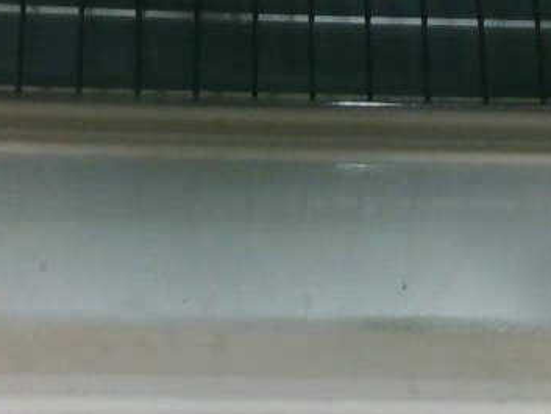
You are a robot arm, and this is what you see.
depth at the spot at pixel 60,216 = 39.4 cm
range to the spot at pixel 422,13 = 41.3 cm
distance camera to the spot at pixel 164,211 = 40.0 cm
viewer distance to the spot at pixel 149,25 = 39.8 cm
true distance the spot at pixel 536,32 to the spot at pixel 164,211 = 17.8 cm
